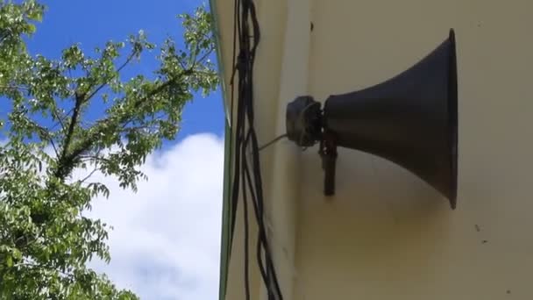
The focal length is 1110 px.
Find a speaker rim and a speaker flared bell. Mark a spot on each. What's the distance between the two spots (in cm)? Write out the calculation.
Speaker rim: pixel (453, 118), depth: about 257.4 cm
Speaker flared bell: pixel (392, 121), depth: about 263.6 cm
Difference across the image: about 13.5 cm
Depth difference = 263.6 - 257.4 = 6.2 cm
Total distance = sqrt(difference across the image^2 + depth difference^2) = sqrt(13.5^2 + 6.2^2) = 14.9 cm
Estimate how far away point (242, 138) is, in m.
3.035
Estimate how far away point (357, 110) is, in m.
2.696
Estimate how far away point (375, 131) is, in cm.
266.5
